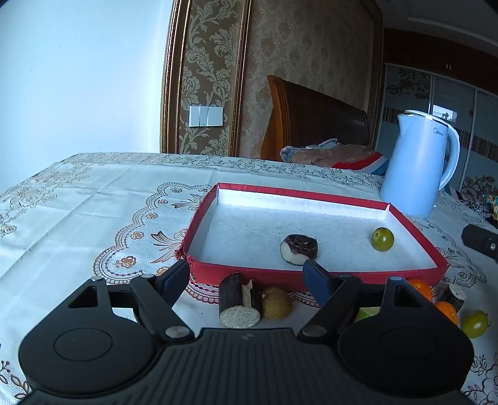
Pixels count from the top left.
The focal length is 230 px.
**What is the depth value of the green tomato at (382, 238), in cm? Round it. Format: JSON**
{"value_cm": 28}

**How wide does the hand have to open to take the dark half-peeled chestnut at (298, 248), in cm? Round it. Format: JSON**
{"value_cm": 4}

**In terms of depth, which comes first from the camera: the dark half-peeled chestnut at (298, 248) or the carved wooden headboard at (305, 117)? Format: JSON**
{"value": "dark half-peeled chestnut"}

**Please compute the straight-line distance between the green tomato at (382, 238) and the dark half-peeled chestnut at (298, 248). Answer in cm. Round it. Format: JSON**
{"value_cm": 13}

